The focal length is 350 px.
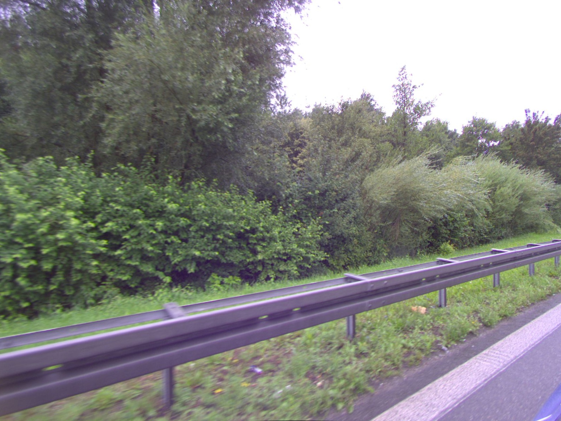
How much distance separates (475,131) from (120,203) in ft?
114

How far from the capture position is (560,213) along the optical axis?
88.0ft

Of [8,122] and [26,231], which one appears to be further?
[8,122]

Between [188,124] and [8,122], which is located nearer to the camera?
[188,124]

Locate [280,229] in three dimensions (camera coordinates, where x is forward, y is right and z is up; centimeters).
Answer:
(936, 0, -49)

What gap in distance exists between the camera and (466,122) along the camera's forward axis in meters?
33.9

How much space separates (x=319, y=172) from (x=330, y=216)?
2.62 m

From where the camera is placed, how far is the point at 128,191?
742 cm

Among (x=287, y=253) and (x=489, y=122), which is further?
(x=489, y=122)

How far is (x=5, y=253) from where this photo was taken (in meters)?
5.41

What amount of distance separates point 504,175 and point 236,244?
647 inches

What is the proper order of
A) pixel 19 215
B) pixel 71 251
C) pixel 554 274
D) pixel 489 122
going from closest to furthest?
pixel 19 215
pixel 71 251
pixel 554 274
pixel 489 122

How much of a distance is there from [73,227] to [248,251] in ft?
12.3

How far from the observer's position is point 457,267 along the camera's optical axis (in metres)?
8.76

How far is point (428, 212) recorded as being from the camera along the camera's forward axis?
11.9 m

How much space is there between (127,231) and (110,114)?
226cm

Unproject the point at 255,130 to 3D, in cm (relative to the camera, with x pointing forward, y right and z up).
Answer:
(1105, -80, 244)

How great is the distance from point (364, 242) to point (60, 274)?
28.3 feet

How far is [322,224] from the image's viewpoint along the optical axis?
11287mm

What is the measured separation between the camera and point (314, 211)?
10.6m

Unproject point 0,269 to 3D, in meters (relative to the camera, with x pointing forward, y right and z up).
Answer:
(5.67, -4.38, -0.89)

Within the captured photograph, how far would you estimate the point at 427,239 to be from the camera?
14.5 metres

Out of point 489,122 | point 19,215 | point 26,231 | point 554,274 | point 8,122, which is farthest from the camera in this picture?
point 489,122
